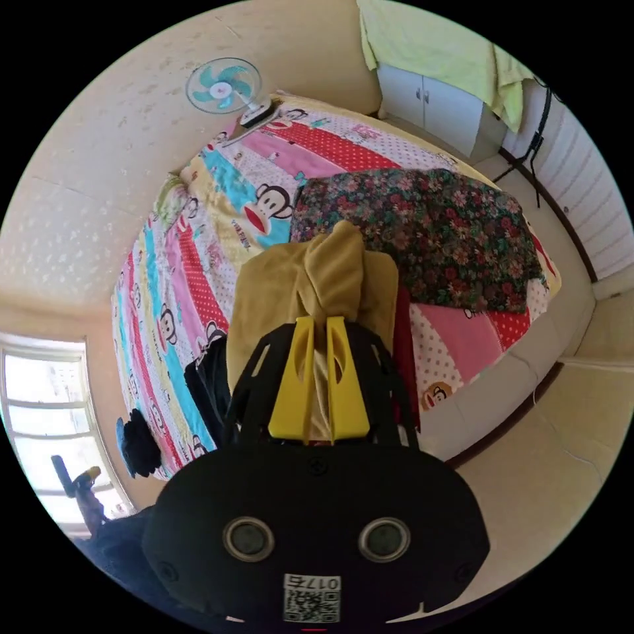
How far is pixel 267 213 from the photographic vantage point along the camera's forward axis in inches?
16.86

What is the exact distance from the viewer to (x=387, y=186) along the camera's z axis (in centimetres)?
27.7

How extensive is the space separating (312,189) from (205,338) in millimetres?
486

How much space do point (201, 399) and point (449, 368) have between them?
1.885ft

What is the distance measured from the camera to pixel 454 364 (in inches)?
10.26

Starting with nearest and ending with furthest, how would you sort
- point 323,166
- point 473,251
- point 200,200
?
point 473,251, point 323,166, point 200,200

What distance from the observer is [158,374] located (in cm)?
58.3

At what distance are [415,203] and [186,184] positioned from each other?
1.02 m

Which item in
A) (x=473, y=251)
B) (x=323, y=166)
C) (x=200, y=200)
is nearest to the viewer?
(x=473, y=251)

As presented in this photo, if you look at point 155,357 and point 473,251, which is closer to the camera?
point 473,251

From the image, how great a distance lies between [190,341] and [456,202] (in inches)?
30.26

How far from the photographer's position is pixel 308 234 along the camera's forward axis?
0.36 m

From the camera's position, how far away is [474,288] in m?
0.24

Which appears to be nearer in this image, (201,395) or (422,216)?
(422,216)

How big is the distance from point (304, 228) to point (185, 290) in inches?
18.21

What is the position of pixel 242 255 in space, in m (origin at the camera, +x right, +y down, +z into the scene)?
(-0.199, -0.182, 0.444)

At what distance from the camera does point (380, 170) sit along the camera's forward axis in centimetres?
28.2

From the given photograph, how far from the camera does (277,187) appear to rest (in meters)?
0.42

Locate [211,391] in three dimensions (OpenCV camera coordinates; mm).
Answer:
(-249, 156, 375)

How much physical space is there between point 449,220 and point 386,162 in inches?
8.07

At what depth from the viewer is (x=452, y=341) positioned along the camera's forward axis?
0.26 metres

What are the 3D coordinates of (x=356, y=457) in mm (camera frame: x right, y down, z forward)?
(11, 39, 46)

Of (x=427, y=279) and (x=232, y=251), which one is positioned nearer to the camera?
(x=427, y=279)
